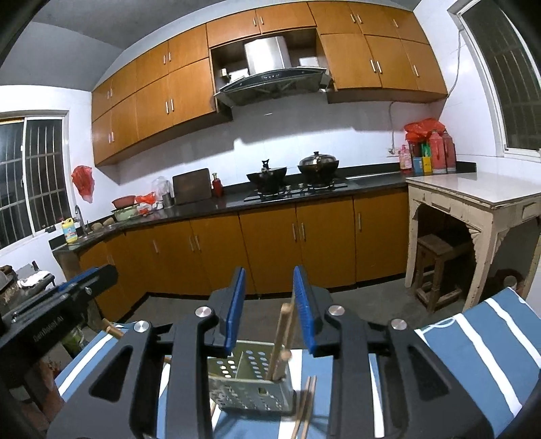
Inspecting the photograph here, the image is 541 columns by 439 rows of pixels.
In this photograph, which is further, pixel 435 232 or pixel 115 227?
pixel 115 227

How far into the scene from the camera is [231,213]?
1388mm

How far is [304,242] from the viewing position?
1.374 meters

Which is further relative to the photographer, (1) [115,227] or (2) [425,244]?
(1) [115,227]

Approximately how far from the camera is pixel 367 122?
1599mm

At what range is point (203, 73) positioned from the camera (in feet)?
4.346

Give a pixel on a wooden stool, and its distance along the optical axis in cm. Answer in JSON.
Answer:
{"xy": [436, 266], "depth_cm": 86.0}

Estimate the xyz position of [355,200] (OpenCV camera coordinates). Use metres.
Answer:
(0.547, -0.119, 1.255)

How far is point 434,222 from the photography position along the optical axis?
1148 millimetres

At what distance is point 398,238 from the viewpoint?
4.178 feet

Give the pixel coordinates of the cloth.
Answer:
(490, 337)

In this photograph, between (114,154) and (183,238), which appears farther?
(114,154)

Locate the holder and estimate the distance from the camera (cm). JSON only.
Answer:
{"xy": [250, 381], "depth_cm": 18.2}

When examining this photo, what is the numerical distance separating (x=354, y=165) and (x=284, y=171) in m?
0.694

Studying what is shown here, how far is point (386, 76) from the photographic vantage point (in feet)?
3.765

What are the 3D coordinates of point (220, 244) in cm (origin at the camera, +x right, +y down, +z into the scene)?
(-35.2, 17.9, 145.7)

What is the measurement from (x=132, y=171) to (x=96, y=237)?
1067 millimetres

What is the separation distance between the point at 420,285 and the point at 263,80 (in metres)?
1.785

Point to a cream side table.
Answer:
(473, 196)

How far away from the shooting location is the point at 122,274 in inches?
57.83

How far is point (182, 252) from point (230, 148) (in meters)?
1.018
